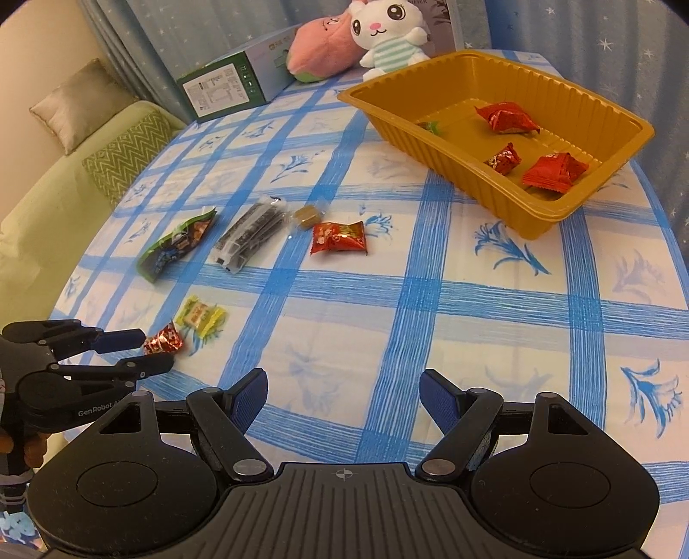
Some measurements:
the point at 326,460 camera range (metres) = 0.177
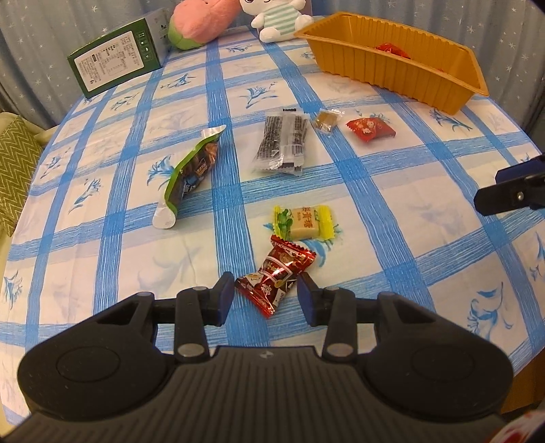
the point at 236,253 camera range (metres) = 0.193
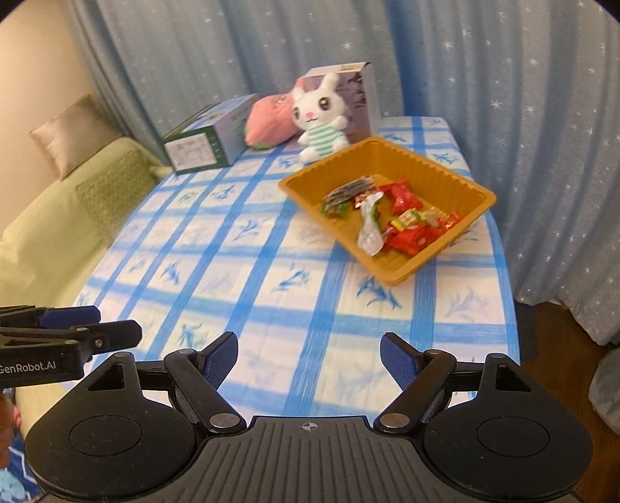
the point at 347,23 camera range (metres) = 0.542
